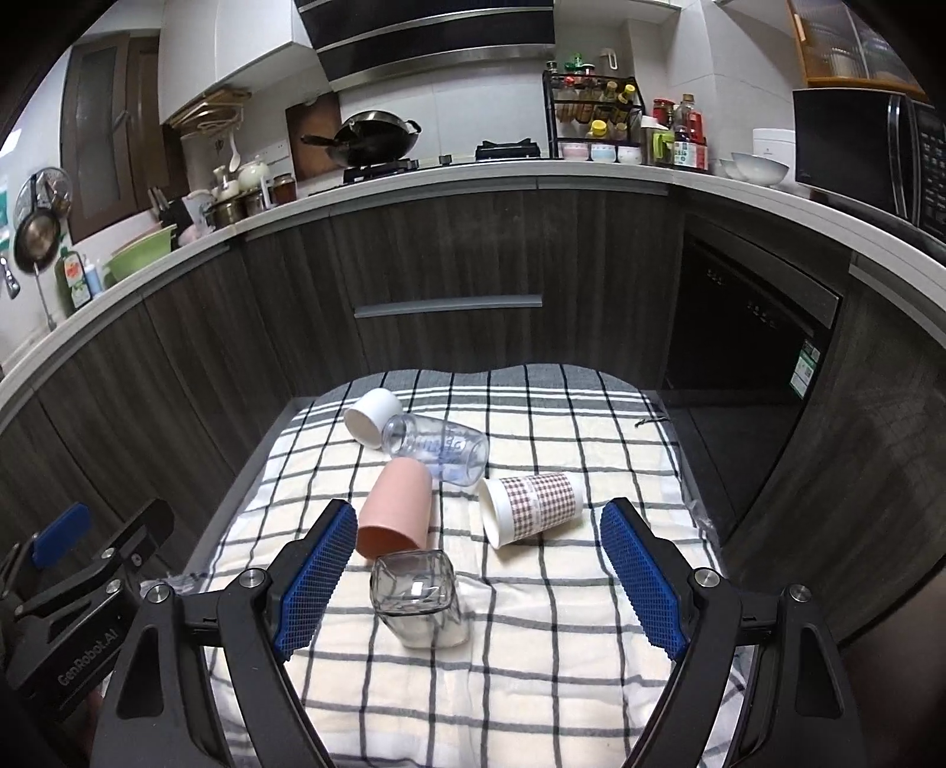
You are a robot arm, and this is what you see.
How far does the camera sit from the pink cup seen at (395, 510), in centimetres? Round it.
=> about 33 centimetres
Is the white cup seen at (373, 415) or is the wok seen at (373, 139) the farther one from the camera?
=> the wok
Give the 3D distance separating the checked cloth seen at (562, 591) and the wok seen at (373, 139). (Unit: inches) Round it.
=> about 49 inches
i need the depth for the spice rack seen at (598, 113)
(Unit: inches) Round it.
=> about 37 inches
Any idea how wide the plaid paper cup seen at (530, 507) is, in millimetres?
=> about 59 millimetres
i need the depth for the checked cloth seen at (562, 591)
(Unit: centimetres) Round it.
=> about 31 centimetres
